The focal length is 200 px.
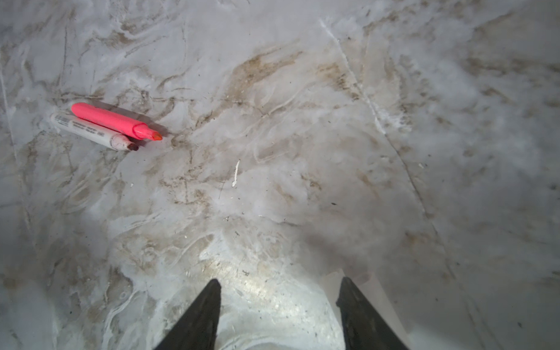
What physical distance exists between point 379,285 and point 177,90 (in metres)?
0.206

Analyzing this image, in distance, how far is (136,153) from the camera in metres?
0.191

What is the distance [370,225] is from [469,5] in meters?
0.129

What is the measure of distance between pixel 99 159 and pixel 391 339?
0.881 feet

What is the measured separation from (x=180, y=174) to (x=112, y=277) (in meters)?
0.115

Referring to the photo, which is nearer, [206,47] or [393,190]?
[393,190]

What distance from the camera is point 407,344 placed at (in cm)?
11.1

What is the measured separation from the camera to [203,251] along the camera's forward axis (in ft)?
0.522

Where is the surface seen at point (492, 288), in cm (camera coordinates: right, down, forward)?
(10.5, 5.3, 10.2)

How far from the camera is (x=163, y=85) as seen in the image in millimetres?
186

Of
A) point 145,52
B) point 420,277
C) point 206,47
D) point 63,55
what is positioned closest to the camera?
point 420,277

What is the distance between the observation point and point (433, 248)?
11.1 centimetres

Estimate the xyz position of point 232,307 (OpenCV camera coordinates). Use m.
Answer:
(-0.034, 0.089, 0.148)

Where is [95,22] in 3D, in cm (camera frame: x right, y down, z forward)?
(-20.7, -16.1, 22.8)

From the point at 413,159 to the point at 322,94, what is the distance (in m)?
0.067

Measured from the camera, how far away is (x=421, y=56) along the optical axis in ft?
0.392

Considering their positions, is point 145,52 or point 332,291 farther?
point 145,52

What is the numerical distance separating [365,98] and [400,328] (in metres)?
0.125

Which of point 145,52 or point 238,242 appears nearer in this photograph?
point 238,242

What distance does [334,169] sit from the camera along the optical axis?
0.430ft

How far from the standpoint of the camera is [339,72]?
13.5 centimetres

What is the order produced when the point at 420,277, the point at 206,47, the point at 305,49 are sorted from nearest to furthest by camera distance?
the point at 420,277 → the point at 305,49 → the point at 206,47

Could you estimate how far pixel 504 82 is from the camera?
106 millimetres
